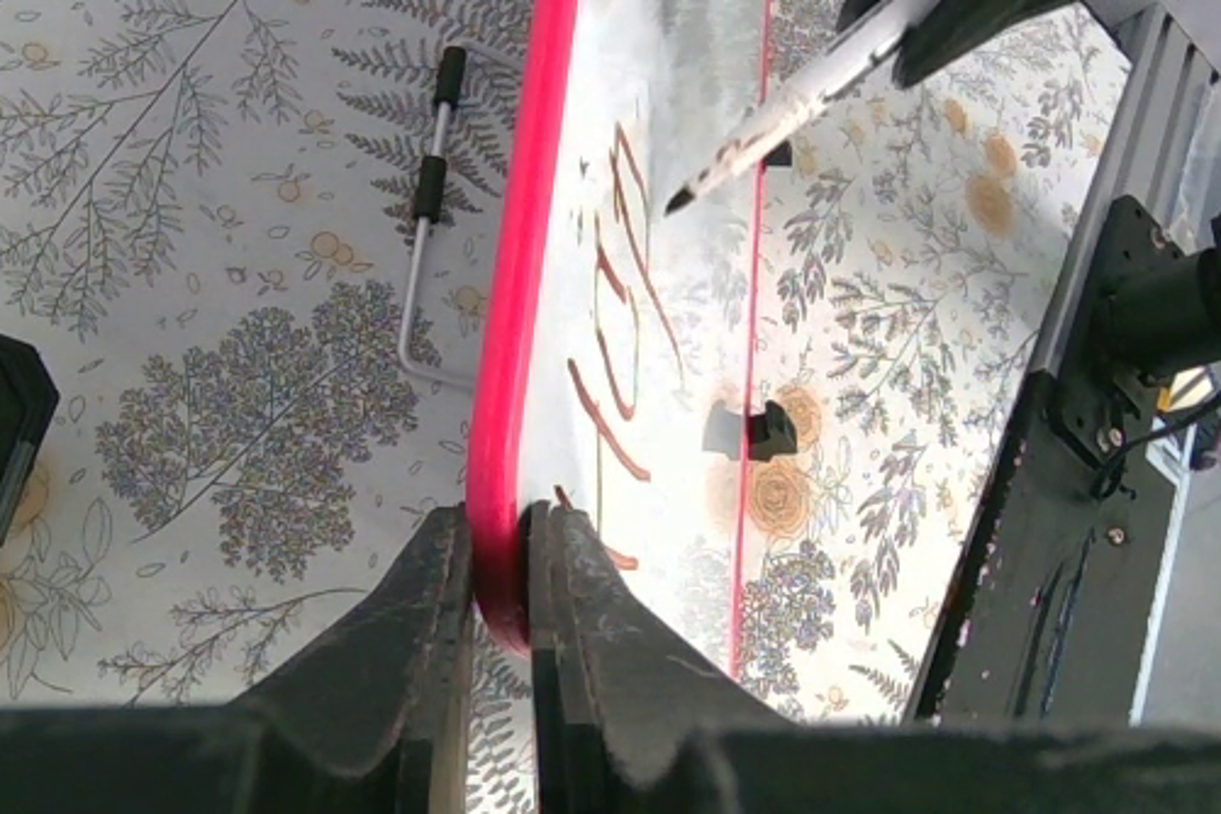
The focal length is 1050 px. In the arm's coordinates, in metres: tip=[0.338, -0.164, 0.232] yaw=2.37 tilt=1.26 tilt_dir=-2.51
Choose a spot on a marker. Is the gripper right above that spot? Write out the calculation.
Marker: at (815, 86)
Going straight down, the gripper lands at: (205, 670)
Offset right in the picture ≈ 0.068 m
Offset up in the picture ≈ 0.099 m
Picture right, in the arm's axes = (cos(yaw), sin(yaw)) = (cos(2.37), sin(2.37)) = (-0.717, 0.697)
Picture up, in the arm's axes = (-sin(yaw), cos(yaw)) = (-0.697, -0.717)
Move = offset right * picture right + offset up * picture up = 0.068 * (-0.717, 0.697) + 0.099 * (-0.697, -0.717) = (-0.118, -0.024) m
New position = tip + move = (0.338, -0.164) + (-0.118, -0.024) = (0.220, -0.188) m
Distance to move = sqrt((-0.118)^2 + (-0.024)^2) = 0.120 m
Lined up (within 0.02 m)? 0.120 >= 0.02, so no
